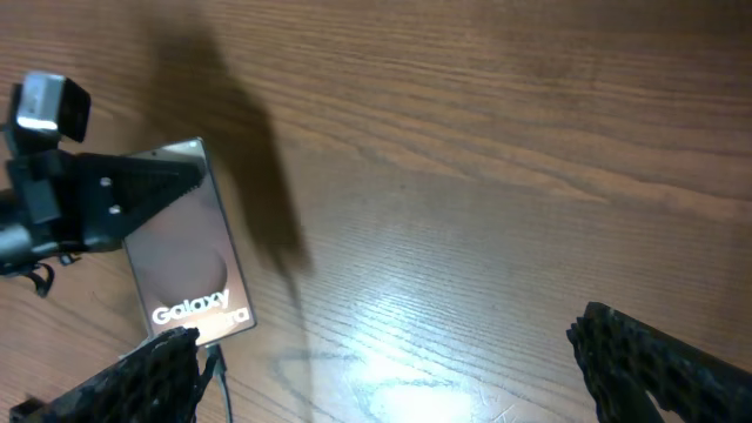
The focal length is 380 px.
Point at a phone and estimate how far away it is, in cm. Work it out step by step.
Location: (179, 247)
Edge pixels: (130, 260), (229, 232)
Apparent size = √((229 − 130)² + (260 − 232)²) = 103 px
True size ≈ 7.7 cm
Distance = focal length × true size ÷ apparent size = 380 × 7.7 ÷ 103 = 28.4 cm
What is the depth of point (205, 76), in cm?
39.5
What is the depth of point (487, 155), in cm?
31.6
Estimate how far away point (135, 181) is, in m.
0.282
